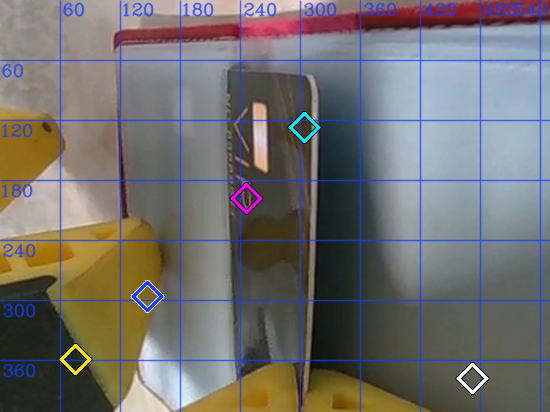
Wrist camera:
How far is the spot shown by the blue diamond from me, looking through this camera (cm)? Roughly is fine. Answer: 15 cm
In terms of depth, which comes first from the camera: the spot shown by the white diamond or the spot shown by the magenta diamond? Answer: the spot shown by the white diamond
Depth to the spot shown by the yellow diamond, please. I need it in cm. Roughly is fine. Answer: 13 cm
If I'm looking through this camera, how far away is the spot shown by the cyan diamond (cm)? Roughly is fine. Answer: 9 cm
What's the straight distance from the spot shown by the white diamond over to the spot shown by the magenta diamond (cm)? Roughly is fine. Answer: 5 cm
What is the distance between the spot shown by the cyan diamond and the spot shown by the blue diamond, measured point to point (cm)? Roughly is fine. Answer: 8 cm
